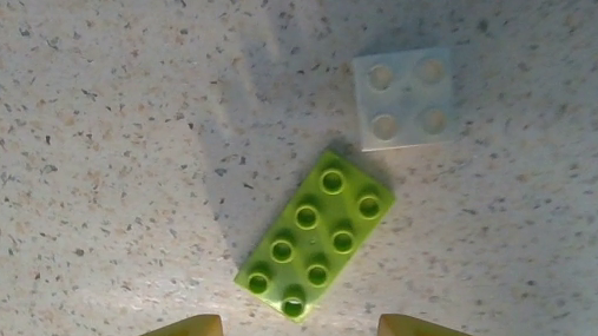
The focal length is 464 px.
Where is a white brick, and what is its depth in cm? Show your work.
Location: (406, 94)
Edges: (357, 104), (452, 93)
Size in the image = sqrt((452 - 357)**2 + (104 - 93)**2) = 96 px
Physical size ~ 3.1 cm
Distance = focal length * physical size / size in the image = 464 * 3.1 / 96 = 15.0 cm
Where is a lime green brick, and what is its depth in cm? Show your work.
Location: (315, 235)
Edges: (268, 303), (364, 170)
Size in the image = sqrt((364 - 268)**2 + (303 - 170)**2) = 164 px
Physical size ~ 6.3 cm
Distance = focal length * physical size / size in the image = 464 * 6.3 / 164 = 17.8 cm
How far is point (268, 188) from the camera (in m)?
0.181
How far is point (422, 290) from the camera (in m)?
0.183
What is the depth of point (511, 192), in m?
0.173
